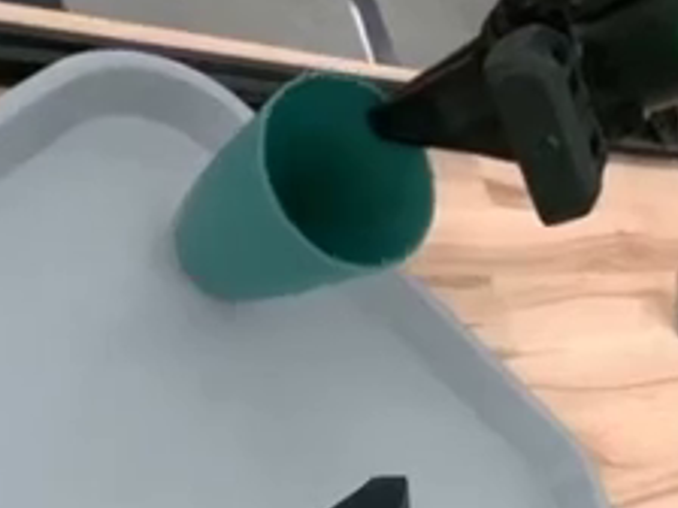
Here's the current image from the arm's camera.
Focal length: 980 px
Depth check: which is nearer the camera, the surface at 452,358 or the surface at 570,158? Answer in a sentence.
The closer one is the surface at 570,158.
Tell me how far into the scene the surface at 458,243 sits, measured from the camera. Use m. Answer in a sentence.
I'd say 0.568 metres.
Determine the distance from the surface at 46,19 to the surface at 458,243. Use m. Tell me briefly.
Just about 0.240 metres.
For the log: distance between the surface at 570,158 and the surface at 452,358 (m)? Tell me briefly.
0.222 metres
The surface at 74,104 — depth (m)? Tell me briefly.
Estimated at 0.456 metres.
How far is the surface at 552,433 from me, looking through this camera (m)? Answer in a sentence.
The surface at 552,433 sits about 0.502 metres away.
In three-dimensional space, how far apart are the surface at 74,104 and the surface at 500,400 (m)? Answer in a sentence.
That's roughly 0.247 metres.
